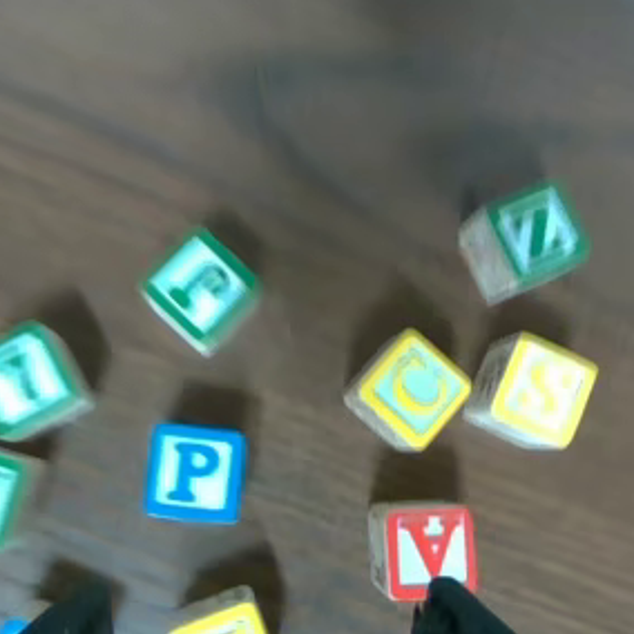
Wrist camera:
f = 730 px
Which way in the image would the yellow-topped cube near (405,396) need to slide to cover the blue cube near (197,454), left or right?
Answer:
Left
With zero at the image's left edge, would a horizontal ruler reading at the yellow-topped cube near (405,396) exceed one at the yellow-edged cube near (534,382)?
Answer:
No
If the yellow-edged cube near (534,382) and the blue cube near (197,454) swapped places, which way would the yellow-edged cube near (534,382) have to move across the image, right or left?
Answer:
Left
